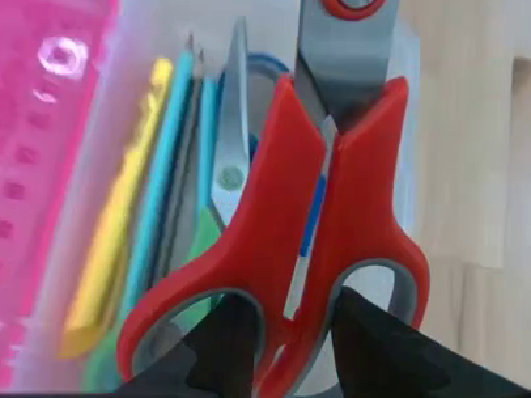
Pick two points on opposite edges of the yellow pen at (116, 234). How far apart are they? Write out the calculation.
Real size ~ 13.3 cm
Edge pixels: (78, 355), (171, 63)
Size in the image = sqrt((171 - 78)**2 + (355 - 63)**2) = 306 px
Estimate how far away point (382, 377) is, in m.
0.073
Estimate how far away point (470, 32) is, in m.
0.242
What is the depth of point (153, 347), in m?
0.100
